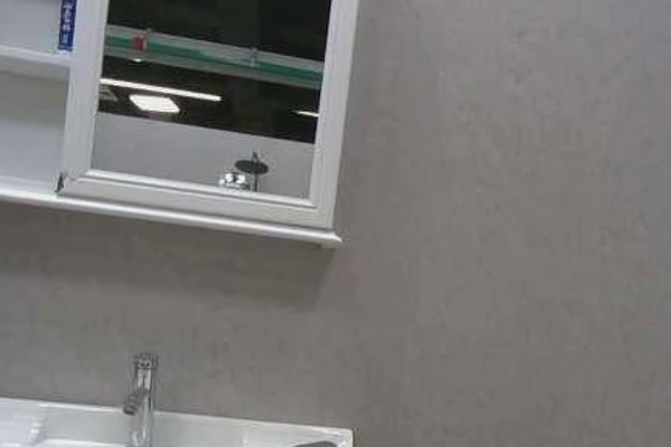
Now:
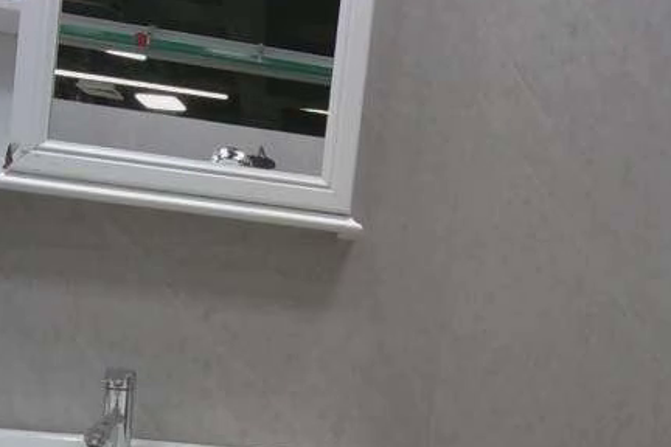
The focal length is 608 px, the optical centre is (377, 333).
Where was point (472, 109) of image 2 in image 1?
[434, 141]
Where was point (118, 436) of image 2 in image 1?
[144, 408]
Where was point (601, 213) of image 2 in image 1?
[540, 227]
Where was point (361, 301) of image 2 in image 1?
[341, 299]
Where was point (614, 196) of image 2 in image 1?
[551, 213]
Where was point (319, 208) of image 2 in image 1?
[306, 224]
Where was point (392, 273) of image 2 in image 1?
[367, 276]
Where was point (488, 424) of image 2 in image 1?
[446, 400]
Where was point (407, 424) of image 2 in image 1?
[379, 400]
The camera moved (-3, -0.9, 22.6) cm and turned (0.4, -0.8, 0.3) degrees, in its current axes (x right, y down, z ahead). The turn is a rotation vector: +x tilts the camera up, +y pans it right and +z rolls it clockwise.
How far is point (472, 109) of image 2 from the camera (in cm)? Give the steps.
In image 1: (434, 141)
Lens distortion: small
Corrected for the turn = (434, 141) rotated by (-0.4, 0.8, -0.3) degrees = (441, 145)
Shift in y = 145 - 109 = 36 px
Pixels from centre = 145 - 333 = -188 px
Depth = (focal length · move down - pixels from centre · move ahead) / shift = (608 · (-0.9) - (-188) · 22.6) / 36 = (-547.2 - (-4248.8)) / 36 = 3701.6 / 36 = 102.8 cm
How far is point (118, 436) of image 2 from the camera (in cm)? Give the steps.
In image 1: (144, 408)
Lens distortion: small
Corrected for the turn = (144, 408) rotated by (-0.4, 0.8, -0.3) degrees = (154, 413)
Shift in x = 154 - 118 = 36 px
Pixels from centre = 154 - 377 = -223 px
Depth = (focal length · move right - pixels from centre · move ahead) / shift = (608 · (-3) - (-223) · 22.6) / 36 = (-1824 - (-5039.8)) / 36 = 3215.8 / 36 = 89.3 cm
